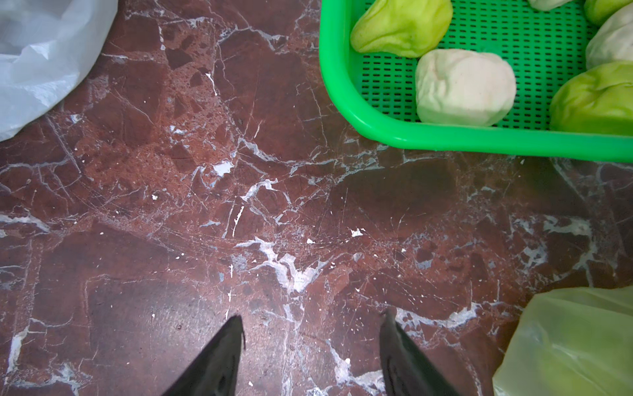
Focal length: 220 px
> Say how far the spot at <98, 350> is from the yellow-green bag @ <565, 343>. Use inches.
about 17.0 in
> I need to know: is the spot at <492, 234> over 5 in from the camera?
yes
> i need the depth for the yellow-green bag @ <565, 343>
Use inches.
about 7.3 in
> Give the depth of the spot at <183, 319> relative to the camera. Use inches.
about 9.0 in
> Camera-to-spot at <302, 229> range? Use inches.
about 9.3 in
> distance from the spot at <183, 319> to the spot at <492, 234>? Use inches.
about 13.1 in
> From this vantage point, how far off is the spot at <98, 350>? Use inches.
about 8.9 in
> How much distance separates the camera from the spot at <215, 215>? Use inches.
about 9.3 in
